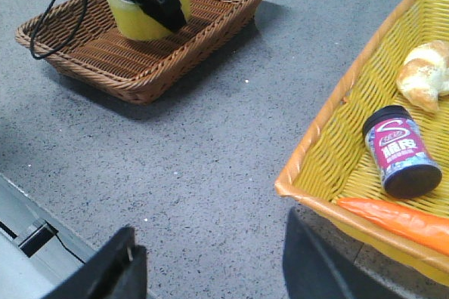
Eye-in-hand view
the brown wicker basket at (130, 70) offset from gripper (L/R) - left by 10.9 centimetres
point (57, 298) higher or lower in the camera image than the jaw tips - lower
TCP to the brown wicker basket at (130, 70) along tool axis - 42.3 centimetres
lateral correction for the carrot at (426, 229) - right
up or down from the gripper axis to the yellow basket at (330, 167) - down
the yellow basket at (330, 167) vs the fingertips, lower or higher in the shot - higher
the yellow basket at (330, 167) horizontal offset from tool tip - right by 11.2 centimetres
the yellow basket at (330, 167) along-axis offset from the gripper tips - 22.0 centimetres
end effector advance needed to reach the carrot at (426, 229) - 15.4 centimetres
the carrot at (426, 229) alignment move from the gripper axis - right by 16.8 centimetres, then down by 9.0 centimetres
